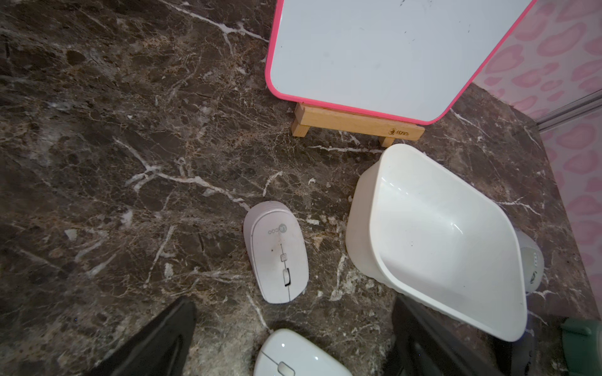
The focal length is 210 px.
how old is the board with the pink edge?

can't tell from the photo

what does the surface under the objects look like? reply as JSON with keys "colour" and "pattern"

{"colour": "dark brown", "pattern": "marble with pale veins"}

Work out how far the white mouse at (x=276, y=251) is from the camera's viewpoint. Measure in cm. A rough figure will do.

21 centimeters.

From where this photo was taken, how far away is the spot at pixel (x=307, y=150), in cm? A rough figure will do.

It's roughly 29 centimeters from the lens.

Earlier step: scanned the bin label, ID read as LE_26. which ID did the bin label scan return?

LE_26

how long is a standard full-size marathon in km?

A marathon is about 42.2 km long.

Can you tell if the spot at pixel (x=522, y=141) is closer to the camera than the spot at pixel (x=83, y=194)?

no

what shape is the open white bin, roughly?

rectangular with rounded corners

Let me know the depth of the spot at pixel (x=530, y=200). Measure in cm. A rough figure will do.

46 centimeters, roughly.

